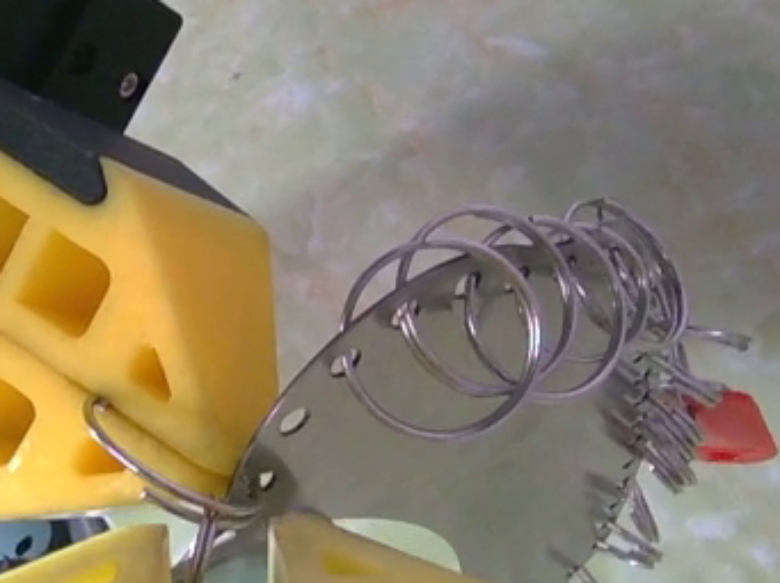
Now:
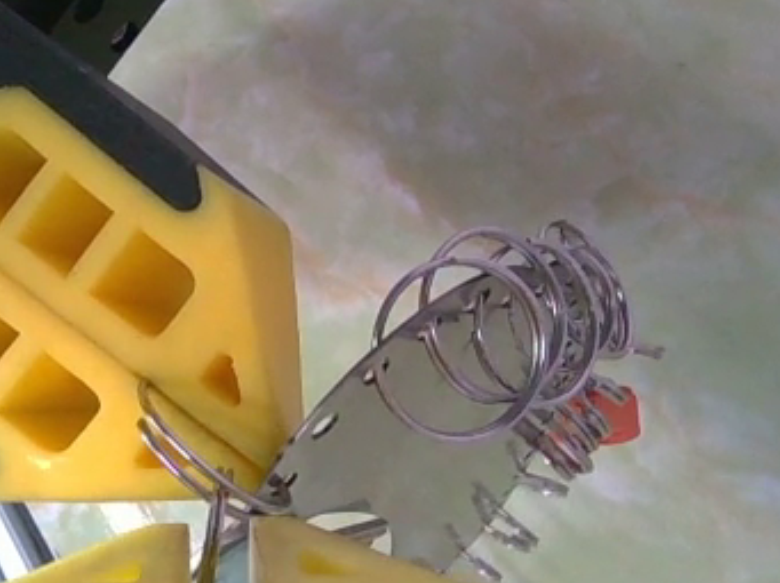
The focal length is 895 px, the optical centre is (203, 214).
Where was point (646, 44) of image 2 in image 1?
out of view
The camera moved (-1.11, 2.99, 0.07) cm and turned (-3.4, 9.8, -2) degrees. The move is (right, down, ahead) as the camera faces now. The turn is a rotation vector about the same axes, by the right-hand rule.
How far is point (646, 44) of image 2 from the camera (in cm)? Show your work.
In image 1: out of view, so can't triangulate
Estimated depth ~ 32.5 cm
